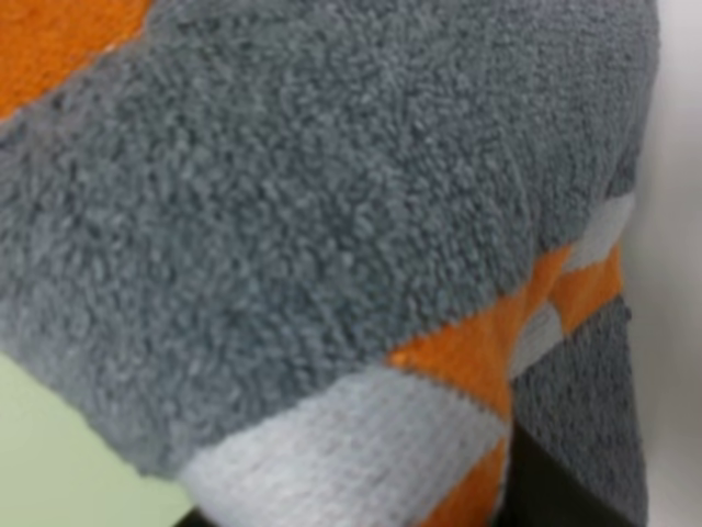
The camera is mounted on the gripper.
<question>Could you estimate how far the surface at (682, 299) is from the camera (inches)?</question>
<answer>9.5 inches</answer>
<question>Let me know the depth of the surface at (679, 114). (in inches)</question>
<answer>9.2 inches</answer>
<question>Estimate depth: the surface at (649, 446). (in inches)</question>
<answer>9.7 inches</answer>
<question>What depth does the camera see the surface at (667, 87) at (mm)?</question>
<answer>231 millimeters</answer>
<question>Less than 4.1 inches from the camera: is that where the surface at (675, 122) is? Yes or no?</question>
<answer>no</answer>
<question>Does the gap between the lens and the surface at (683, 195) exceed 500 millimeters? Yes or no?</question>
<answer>no</answer>
